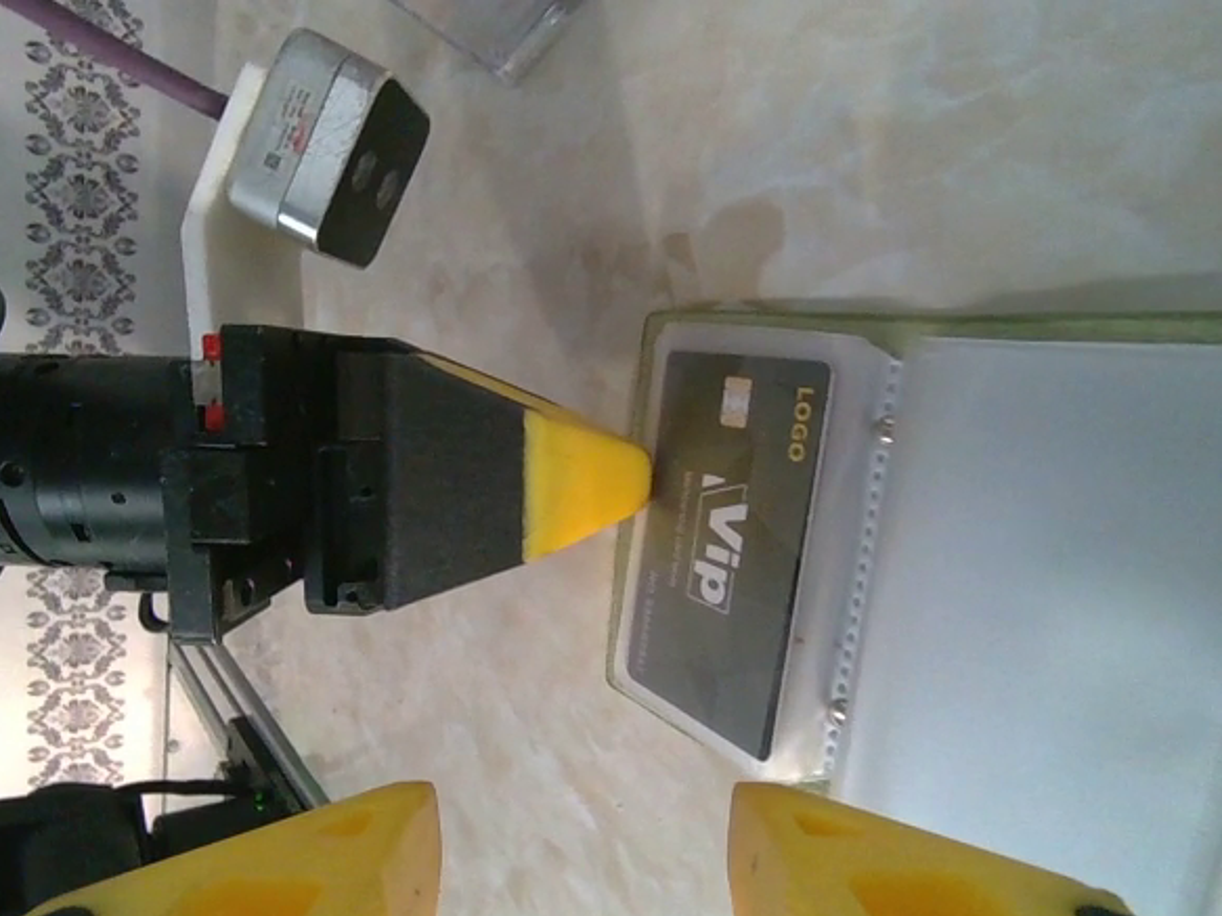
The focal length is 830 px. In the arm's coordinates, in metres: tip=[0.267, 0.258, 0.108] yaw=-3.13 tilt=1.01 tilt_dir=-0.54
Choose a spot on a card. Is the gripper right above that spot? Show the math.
Card: at (738, 546)
Where the gripper would land: (980, 710)
Offset right in the picture ≈ -0.052 m
Offset up in the picture ≈ 0.029 m
Picture right, in the arm's axes = (cos(yaw), sin(yaw)) = (cos(-3.13), sin(-3.13)) = (-1.000, -0.012)
Picture up, in the arm's axes = (-sin(yaw), cos(yaw)) = (0.012, -1.000)
Move = offset right · picture right + offset up · picture up = -0.052 · (-1.000, -0.012) + 0.029 · (0.012, -1.000) = (0.052, -0.028) m
Target = tip + move = (0.267, 0.258) + (0.052, -0.028) = (0.319, 0.230) m
Length of the move = √(0.052² + (-0.028)²) = 0.059 m
Lined up (within 0.02 m)? 0.059 ≥ 0.02, so no
